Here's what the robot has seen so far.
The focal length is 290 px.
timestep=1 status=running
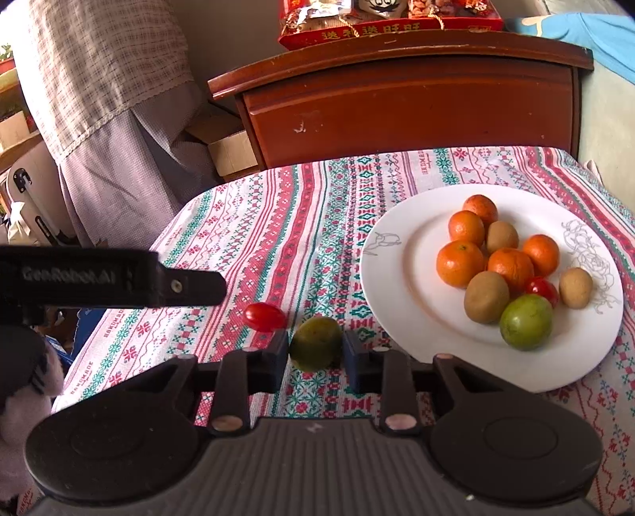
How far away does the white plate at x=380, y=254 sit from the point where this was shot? about 21.0 centimetres
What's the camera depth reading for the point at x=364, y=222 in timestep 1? about 25.9 centimetres
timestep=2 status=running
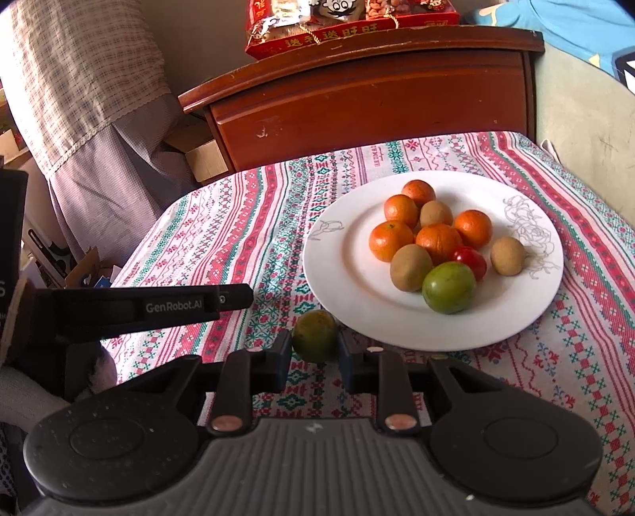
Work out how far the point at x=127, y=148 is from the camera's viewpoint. about 45.4 centimetres
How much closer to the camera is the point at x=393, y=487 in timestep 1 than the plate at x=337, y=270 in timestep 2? 17.5 centimetres
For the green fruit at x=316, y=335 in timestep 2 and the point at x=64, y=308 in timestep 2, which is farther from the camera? the green fruit at x=316, y=335 in timestep 2
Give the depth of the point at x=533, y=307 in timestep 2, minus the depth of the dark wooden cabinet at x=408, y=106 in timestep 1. -15.3 centimetres
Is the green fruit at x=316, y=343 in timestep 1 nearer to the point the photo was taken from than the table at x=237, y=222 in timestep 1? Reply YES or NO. YES
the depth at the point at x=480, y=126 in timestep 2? about 31.4 centimetres
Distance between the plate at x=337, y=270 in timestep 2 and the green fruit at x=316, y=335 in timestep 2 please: about 8.5 centimetres
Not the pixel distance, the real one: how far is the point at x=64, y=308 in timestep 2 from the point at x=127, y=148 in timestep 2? about 51.8 centimetres
